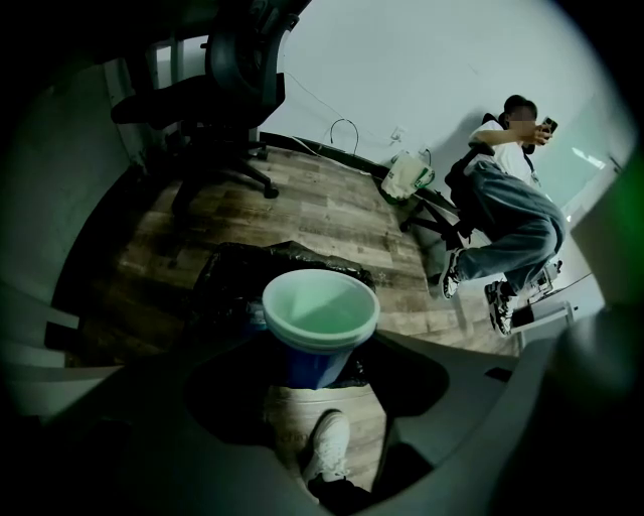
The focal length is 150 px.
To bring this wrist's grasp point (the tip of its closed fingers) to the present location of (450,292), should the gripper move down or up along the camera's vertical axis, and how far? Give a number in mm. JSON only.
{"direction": "down", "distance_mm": 116}

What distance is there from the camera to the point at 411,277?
713 millimetres

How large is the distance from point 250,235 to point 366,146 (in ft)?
3.18

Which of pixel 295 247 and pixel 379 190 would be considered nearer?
pixel 295 247

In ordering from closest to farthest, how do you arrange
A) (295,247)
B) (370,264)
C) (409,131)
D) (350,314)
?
(350,314) < (295,247) < (370,264) < (409,131)

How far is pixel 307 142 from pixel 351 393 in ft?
4.36

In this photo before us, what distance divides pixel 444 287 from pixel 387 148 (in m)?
0.97

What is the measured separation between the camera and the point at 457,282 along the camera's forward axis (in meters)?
0.61

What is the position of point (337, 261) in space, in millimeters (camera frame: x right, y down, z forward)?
(28, 5, 259)

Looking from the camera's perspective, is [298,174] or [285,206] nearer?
[285,206]

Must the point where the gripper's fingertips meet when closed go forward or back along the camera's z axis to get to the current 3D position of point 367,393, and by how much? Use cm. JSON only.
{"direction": "forward", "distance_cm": 29.7}

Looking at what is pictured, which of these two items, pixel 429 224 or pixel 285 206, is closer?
pixel 285 206

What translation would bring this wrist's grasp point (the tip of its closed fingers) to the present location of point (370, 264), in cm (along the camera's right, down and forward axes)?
(21.5, -2.7, 56.0)

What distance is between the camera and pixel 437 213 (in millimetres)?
906

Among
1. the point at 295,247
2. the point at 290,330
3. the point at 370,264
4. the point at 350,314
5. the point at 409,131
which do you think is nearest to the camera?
the point at 290,330

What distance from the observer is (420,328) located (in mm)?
595

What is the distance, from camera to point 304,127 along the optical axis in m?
0.79

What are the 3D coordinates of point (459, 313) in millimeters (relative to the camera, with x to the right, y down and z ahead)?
(851, 341, 722)

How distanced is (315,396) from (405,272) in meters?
0.66

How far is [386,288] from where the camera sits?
636 millimetres

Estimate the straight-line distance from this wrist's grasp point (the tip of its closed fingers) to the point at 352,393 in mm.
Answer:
493

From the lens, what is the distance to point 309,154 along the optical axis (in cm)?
95.9

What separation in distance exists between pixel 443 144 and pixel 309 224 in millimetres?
1167

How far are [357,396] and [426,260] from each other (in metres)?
0.80

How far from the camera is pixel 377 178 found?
109.8 centimetres

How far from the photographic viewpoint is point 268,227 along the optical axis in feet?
1.96

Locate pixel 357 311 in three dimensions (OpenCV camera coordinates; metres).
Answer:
(0.024, 0.035, 0.096)
